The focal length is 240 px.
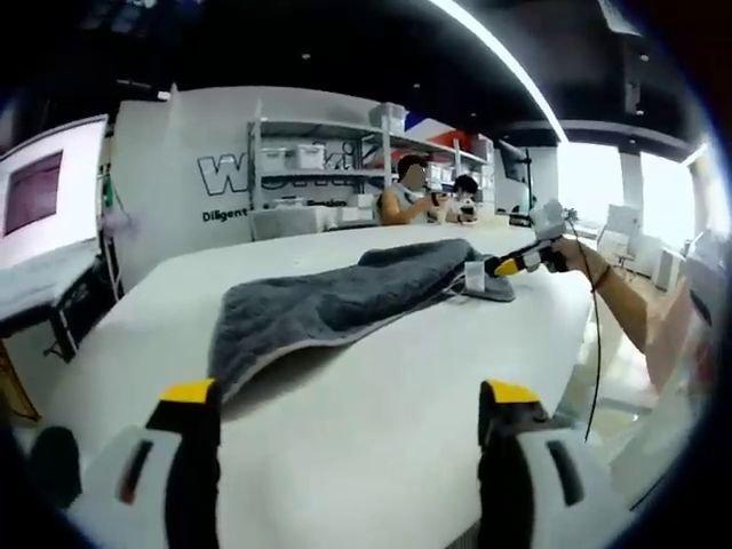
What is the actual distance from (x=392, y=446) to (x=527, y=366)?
153mm

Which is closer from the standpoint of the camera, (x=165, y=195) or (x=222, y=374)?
(x=222, y=374)

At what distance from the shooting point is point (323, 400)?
0.169 meters

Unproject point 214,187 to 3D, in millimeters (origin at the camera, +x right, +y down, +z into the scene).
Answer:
(-1586, -963, 2196)

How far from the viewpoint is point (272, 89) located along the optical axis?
223.1 centimetres

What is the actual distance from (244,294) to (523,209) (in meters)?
2.397

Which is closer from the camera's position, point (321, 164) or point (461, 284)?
point (461, 284)

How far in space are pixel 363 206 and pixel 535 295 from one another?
2529 mm

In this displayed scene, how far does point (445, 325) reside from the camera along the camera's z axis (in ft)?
0.897

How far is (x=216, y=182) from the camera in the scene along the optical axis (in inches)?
86.50

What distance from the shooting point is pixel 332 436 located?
135mm

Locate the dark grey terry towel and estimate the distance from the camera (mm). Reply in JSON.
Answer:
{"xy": [332, 303], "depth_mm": 282}

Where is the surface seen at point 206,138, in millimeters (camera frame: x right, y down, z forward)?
(-1690, -1508, 1976)

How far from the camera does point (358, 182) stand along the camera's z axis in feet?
10.580

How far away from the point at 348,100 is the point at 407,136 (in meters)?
1.066

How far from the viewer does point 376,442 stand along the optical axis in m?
0.129

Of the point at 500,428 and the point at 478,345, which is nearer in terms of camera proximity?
the point at 500,428

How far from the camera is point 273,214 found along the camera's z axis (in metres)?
1.356
